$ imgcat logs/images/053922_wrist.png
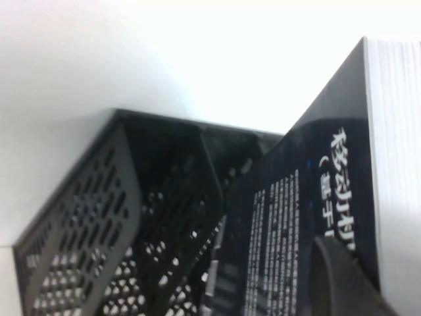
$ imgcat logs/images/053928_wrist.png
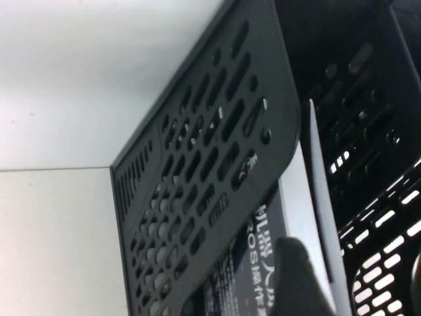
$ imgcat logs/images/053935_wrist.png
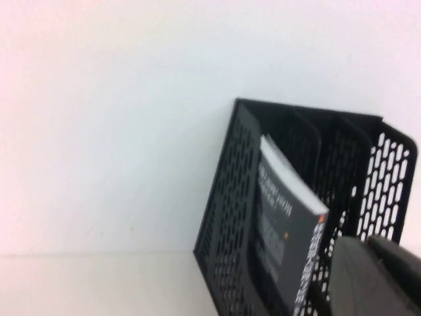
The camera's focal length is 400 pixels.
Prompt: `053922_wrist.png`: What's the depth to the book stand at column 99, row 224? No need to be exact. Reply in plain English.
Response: I'd say 33 centimetres.

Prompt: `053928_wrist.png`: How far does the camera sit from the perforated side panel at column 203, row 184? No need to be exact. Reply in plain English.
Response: 23 centimetres from the camera.

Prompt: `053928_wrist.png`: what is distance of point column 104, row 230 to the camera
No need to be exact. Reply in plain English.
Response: Point column 104, row 230 sits about 41 centimetres away.

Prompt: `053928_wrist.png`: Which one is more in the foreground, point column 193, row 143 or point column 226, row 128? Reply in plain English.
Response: Point column 226, row 128 is the nearer one.

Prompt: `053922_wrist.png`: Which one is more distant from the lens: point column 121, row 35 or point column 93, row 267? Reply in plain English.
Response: Point column 93, row 267, by depth.

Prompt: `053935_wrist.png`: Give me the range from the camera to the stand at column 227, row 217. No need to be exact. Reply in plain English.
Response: It's roughly 54 centimetres from the lens.

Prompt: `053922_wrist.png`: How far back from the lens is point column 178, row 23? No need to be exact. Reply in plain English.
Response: I'd say 27 centimetres.

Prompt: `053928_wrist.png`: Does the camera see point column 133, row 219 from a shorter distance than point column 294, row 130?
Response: no

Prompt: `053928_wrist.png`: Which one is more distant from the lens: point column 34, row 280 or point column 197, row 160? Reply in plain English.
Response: Point column 34, row 280, it's more distant.

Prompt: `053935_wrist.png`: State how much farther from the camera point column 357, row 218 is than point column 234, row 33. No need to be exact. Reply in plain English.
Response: 11 centimetres.

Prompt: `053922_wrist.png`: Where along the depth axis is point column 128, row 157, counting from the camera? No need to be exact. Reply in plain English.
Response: 30 centimetres, roughly.

